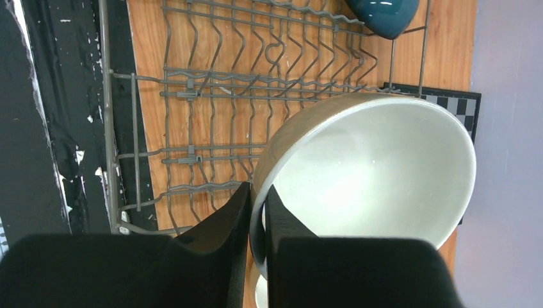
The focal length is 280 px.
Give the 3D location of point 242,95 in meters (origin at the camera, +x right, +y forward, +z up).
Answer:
(-0.038, 0.392, 0.081)

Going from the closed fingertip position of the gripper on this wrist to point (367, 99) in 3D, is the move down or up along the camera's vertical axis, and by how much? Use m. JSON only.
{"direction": "up", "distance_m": 0.041}

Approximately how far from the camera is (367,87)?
1.616ft

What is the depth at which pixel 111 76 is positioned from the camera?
1.044ft

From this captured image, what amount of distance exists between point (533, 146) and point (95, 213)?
78.6cm

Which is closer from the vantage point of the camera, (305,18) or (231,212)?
(231,212)

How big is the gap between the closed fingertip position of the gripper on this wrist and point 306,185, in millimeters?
41

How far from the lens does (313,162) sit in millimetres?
174

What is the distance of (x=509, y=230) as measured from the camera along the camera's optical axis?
0.61 meters

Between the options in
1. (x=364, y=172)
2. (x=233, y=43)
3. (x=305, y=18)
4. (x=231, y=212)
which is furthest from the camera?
(x=305, y=18)

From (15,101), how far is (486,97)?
82.6 centimetres

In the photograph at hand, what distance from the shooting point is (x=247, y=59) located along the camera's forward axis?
38.9 centimetres

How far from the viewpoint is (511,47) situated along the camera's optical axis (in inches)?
22.24

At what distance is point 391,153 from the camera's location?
0.17m

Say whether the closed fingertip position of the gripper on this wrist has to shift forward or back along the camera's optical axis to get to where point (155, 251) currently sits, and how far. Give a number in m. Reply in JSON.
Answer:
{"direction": "back", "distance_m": 0.117}

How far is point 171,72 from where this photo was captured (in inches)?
13.59

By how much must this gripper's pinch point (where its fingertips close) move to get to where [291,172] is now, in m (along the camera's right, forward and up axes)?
(0.020, 0.020, 0.007)

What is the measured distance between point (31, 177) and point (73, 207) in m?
0.05

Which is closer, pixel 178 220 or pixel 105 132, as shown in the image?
pixel 105 132

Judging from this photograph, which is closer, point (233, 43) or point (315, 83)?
point (233, 43)

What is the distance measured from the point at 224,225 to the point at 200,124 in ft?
0.99

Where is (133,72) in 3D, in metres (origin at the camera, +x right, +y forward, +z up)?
(-0.161, 0.326, 0.095)

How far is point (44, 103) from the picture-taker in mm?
292

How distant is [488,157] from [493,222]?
153mm

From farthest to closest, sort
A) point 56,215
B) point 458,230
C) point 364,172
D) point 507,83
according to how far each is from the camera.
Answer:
point 458,230, point 507,83, point 56,215, point 364,172

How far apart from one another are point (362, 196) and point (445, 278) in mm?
155

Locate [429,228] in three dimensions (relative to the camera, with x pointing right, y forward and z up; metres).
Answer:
(0.092, 0.157, -0.044)
